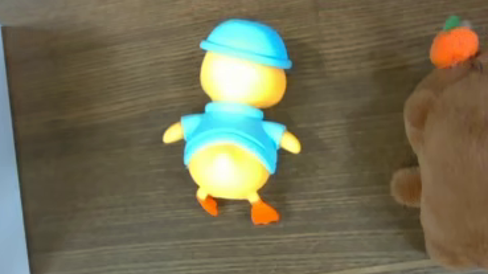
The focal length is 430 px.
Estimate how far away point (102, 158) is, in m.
0.287
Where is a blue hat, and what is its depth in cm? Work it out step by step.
Position in the image: (244, 40)
Edges: (211, 31), (286, 49)
Size in pixels = √((286 − 211)² + (49 − 31)²) = 77 px
True size ≈ 4.3 cm
Depth = focal length × true size / size in pixels = 430 × 4.3 / 77 = 24.0 cm
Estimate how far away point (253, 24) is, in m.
0.240
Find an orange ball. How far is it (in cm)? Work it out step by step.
Position in the image: (455, 41)
Edges: (446, 31), (460, 61)
Size in pixels = √((460 − 446)² + (61 − 31)²) = 33 px
True size ≈ 1.7 cm
Depth = focal length × true size / size in pixels = 430 × 1.7 / 33 = 22.2 cm
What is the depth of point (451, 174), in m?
0.201
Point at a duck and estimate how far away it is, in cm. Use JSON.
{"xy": [236, 140], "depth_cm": 22.8}
